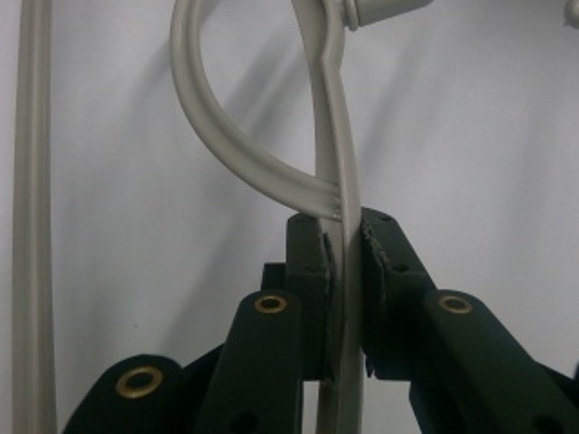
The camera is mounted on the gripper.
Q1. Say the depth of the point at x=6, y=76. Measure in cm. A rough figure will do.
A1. approx. 17 cm

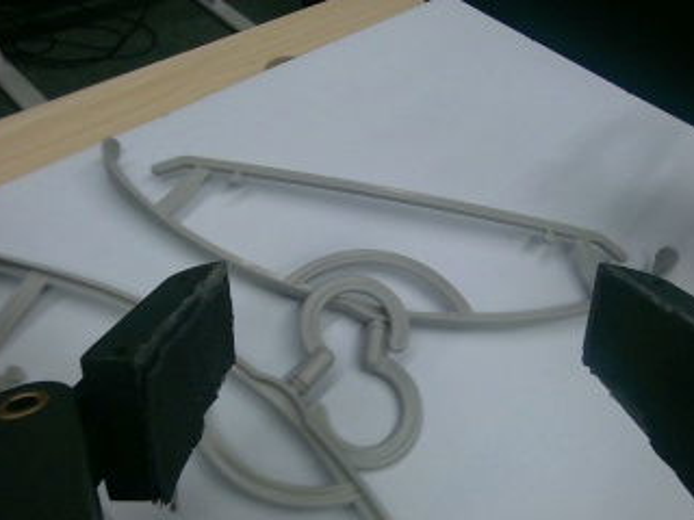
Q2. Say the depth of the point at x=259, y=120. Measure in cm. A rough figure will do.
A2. approx. 40 cm

